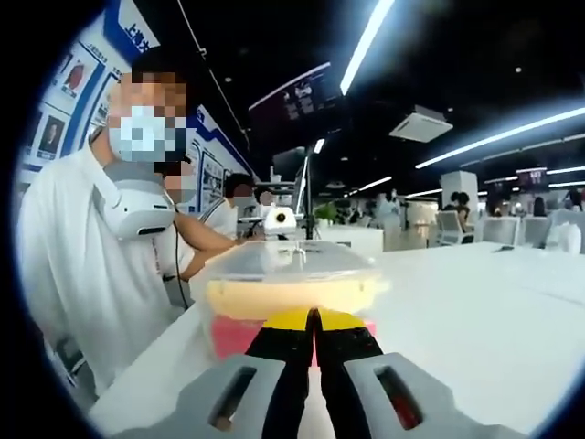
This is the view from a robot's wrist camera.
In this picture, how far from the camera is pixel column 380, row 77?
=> It's 198.1 centimeters away.
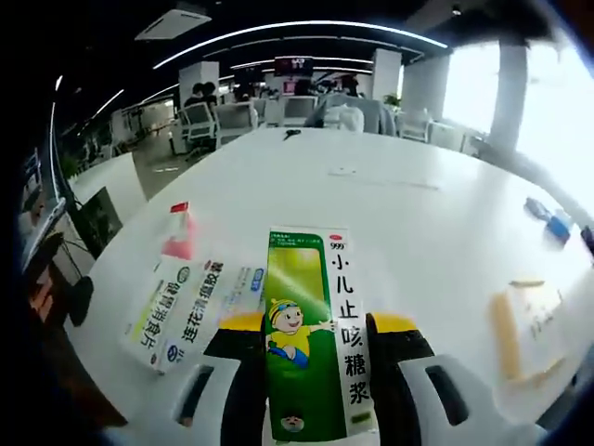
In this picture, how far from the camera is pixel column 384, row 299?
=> It's 21.1 centimeters away.
